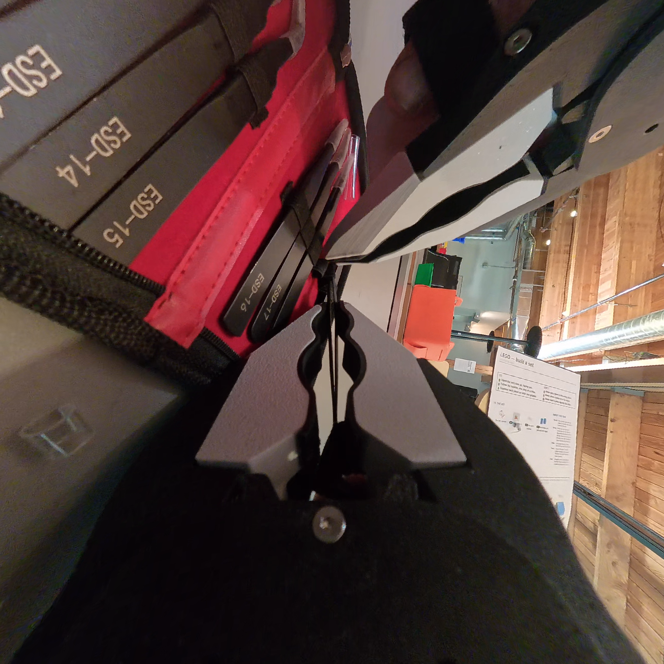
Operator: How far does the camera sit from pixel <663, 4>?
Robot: around 6.5 cm
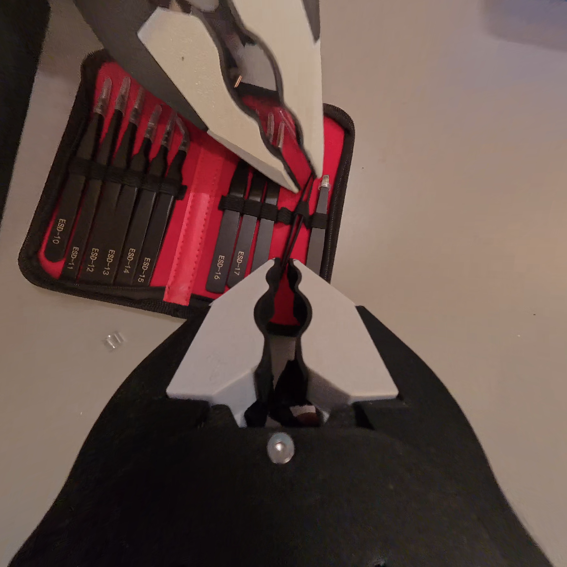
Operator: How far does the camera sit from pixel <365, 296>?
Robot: around 16.8 cm
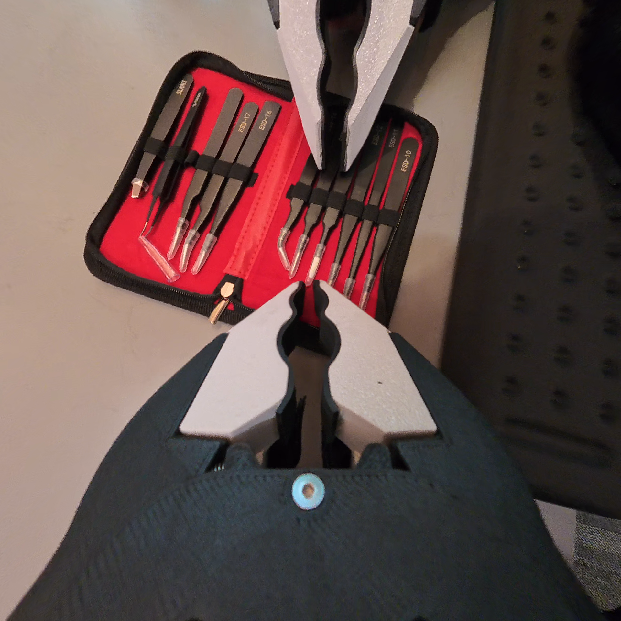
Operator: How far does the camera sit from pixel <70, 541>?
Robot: around 4.6 cm
